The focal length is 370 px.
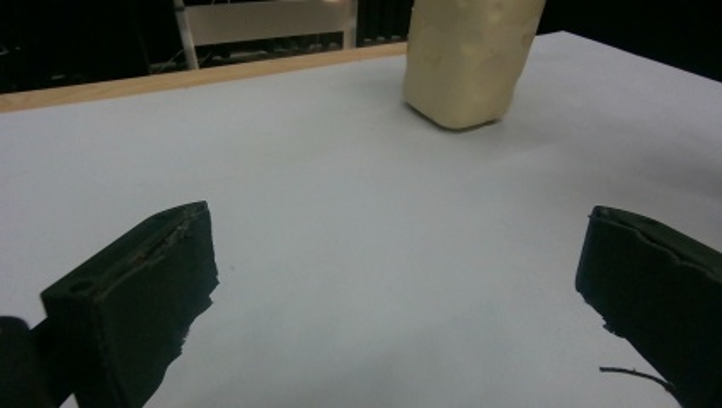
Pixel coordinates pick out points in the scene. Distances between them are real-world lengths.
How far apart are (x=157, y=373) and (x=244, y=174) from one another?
20.4 cm

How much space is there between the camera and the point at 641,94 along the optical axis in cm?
42.4

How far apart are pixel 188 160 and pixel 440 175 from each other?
18.6 cm

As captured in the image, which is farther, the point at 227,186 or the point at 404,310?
the point at 227,186

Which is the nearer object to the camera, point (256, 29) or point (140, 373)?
point (140, 373)

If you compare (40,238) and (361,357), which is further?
(40,238)

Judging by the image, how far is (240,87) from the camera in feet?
1.215

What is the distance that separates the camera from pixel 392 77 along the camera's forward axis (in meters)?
0.414

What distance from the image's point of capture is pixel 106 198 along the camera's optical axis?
0.768ft

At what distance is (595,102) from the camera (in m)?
0.397

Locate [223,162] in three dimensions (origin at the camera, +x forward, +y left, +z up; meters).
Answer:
(0.271, 0.100, 0.031)

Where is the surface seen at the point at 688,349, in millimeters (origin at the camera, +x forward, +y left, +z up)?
(63, -57, -25)

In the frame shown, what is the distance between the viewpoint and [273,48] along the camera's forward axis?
6.604 feet

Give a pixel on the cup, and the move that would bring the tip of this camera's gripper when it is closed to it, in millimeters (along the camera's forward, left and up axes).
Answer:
(467, 58), offset (165, -71, 118)

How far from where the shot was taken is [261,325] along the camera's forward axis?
0.174 m

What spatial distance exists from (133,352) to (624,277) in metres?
0.094

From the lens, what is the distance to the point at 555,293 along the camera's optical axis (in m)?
0.199

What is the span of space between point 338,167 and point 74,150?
0.195m
